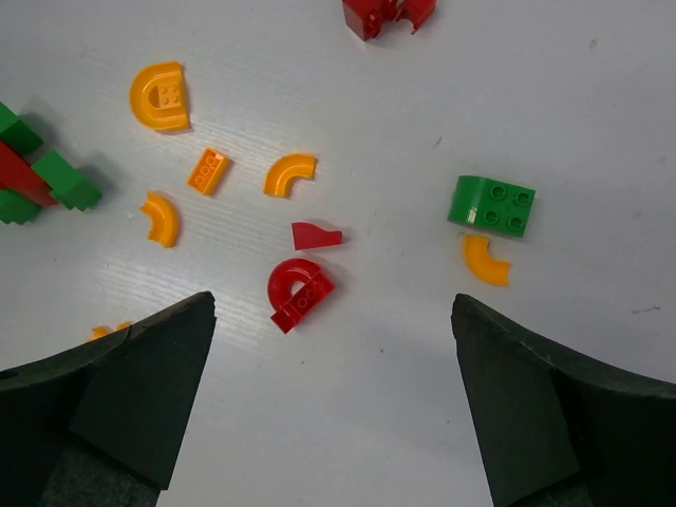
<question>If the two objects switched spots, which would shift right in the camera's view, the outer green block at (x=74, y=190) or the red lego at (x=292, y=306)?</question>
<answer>The outer green block.</answer>
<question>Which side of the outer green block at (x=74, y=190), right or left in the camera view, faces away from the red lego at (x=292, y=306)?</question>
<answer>Left.</answer>
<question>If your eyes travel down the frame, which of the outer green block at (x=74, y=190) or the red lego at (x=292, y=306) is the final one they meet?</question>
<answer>The red lego.</answer>
